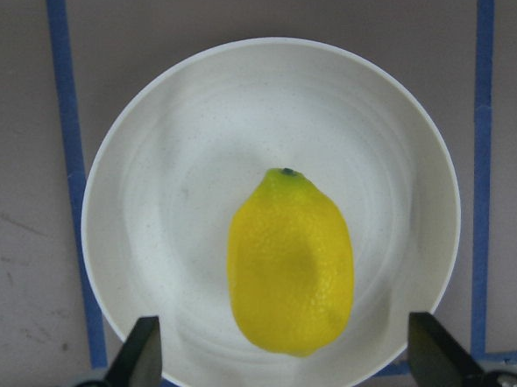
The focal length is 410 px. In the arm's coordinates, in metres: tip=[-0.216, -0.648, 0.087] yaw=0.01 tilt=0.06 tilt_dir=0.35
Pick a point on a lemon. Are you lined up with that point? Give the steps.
Lemon: at (289, 257)
Going straight down, the gripper lands at: (277, 307)
Gap right in the image ≈ 0.006 m
Gap up in the image ≈ 0.021 m
Image right, in the arm's axes = (cos(yaw), sin(yaw)) = (cos(0.01), sin(0.01)) = (1.000, 0.010)
Image up, in the arm's axes = (-sin(yaw), cos(yaw)) = (-0.010, 1.000)
Move = gap right × image right + gap up × image up = 0.006 × (1.000, 0.010) + 0.021 × (-0.010, 1.000) = (0.006, 0.021) m
Goal = tip + move = (-0.216, -0.648) + (0.006, 0.021) = (-0.210, -0.627) m
Length of the move = √(0.006² + 0.021²) = 0.022 m
Lined up (within 0.02 m)? 0.022 ≥ 0.02, so no
